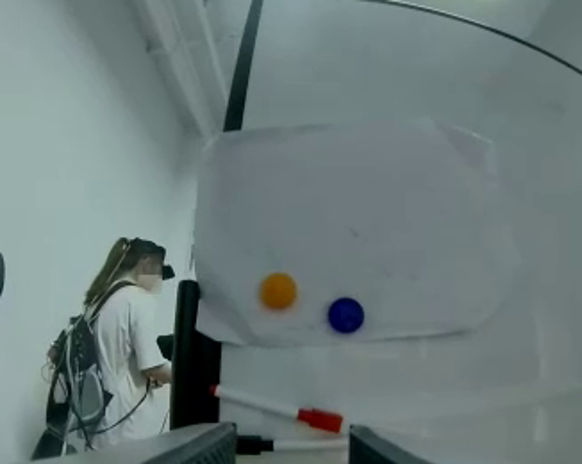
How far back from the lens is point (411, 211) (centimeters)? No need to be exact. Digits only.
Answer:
24
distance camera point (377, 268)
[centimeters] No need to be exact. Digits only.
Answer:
23
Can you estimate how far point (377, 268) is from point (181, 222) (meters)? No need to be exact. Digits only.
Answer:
2.93
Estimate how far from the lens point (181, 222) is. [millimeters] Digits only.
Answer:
2861
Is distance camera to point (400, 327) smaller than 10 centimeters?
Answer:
No
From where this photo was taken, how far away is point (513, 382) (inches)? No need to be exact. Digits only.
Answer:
7
